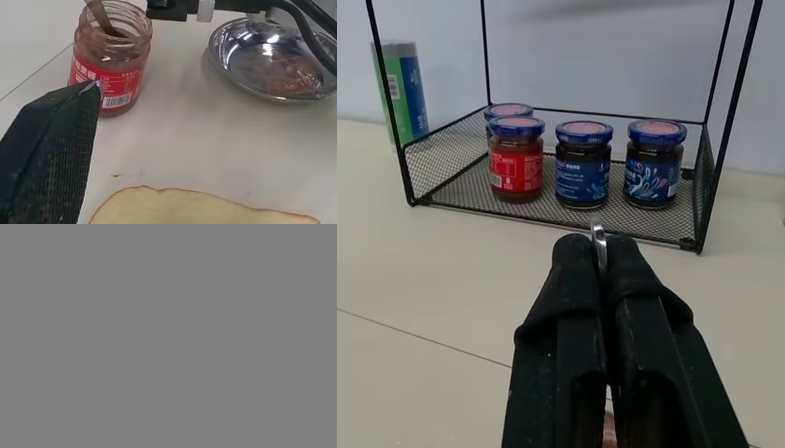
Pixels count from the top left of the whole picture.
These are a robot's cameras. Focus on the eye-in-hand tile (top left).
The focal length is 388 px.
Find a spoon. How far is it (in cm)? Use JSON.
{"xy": [91, 3], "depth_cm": 27.1}
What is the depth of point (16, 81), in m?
0.333
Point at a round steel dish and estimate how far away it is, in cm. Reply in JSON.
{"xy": [280, 60], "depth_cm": 39.0}
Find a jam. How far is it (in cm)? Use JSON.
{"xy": [112, 49], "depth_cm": 27.1}
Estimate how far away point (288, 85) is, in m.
0.361
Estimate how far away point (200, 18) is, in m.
0.254
